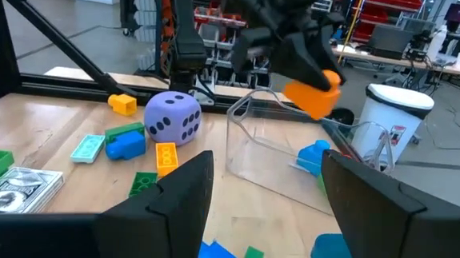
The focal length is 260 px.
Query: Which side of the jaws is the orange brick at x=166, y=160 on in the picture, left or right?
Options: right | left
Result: left
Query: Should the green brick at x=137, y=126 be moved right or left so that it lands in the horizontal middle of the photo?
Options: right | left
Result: right
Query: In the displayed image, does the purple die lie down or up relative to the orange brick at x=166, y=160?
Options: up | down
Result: up
